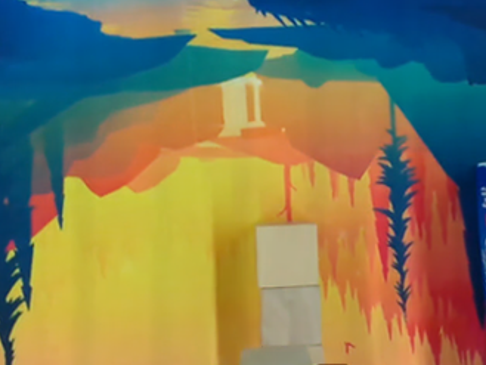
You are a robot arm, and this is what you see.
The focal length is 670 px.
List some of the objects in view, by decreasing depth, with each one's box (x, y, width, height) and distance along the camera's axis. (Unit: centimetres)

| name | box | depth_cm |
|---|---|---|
| white wooden block | [261, 285, 61, 61] | 31.9 |
| white wooden block | [256, 223, 63, 65] | 31.7 |

